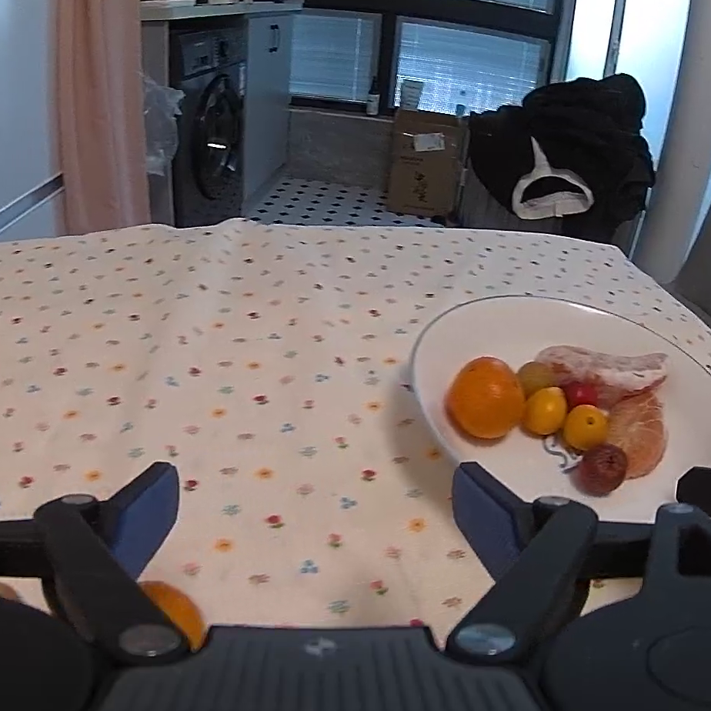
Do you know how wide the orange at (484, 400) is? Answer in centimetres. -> Maybe 4.1 centimetres.
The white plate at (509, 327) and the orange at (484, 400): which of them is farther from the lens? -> The white plate lies farther out.
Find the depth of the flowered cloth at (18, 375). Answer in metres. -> Around 0.319 metres.
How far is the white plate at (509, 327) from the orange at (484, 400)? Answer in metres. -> They're about 0.092 metres apart.
